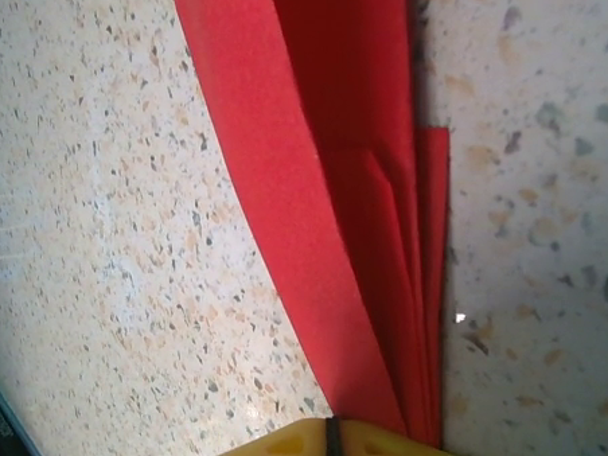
1. Check whether the distance from the camera to pixel (323, 148) exceeds 5 cm.
yes
2. Camera-to-pixel (69, 234) range (centimeters)?
18.7 cm
3. Check the photo: how much farther is pixel (15, 139) than pixel (355, 12) (centimeters)?
14.2 cm
4. How far from the camera would you say pixel (416, 50) is (centimeters)?
6.9 cm
5. How far away does pixel (191, 331) sit from the point where this was shot (centimeters)?
13.1 cm
6. How far off is pixel (466, 357) from whoever took this picture (centimeters)?
7.1 cm
